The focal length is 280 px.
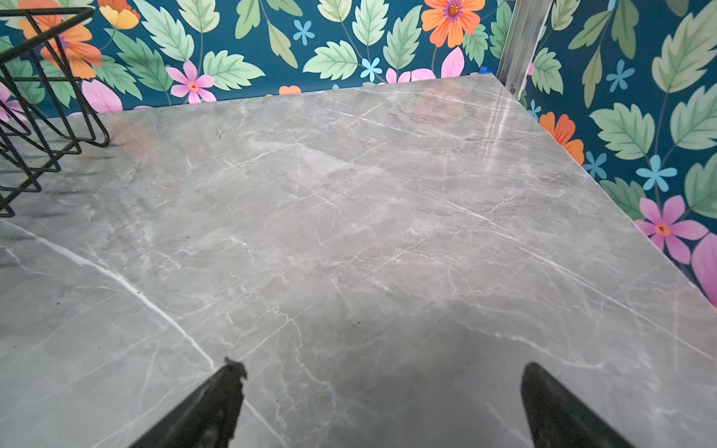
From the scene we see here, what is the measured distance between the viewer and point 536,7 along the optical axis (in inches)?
13.69

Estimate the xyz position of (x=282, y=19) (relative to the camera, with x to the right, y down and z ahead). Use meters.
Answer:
(-0.096, -0.249, 0.366)

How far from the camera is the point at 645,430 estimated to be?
0.453ft

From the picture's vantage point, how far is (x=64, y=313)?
8.33 inches

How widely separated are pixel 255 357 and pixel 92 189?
0.25 metres

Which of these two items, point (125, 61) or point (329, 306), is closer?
point (329, 306)

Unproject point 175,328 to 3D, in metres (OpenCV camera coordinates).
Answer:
(-0.119, 0.064, 0.197)

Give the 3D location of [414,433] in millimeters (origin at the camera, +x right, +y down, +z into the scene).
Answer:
(30, 103, 149)

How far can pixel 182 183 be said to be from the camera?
29.0cm

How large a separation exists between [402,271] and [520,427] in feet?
0.35

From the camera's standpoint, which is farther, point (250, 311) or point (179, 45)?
point (179, 45)

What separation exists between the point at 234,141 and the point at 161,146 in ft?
0.27

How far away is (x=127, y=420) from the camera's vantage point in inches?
6.57

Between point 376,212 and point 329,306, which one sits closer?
point 329,306

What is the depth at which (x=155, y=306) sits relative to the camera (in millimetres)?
208

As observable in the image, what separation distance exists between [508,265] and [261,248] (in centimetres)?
19.1

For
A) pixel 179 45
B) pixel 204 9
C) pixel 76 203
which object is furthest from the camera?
pixel 179 45

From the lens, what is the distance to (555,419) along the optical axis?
0.07m

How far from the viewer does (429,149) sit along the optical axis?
29.7 centimetres

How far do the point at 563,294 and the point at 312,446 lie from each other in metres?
0.18

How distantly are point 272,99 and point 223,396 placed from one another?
373 mm

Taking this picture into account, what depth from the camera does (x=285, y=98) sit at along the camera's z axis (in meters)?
0.39

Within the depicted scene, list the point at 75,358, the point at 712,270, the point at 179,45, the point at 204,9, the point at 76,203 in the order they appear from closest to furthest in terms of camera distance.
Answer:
1. the point at 75,358
2. the point at 712,270
3. the point at 76,203
4. the point at 204,9
5. the point at 179,45
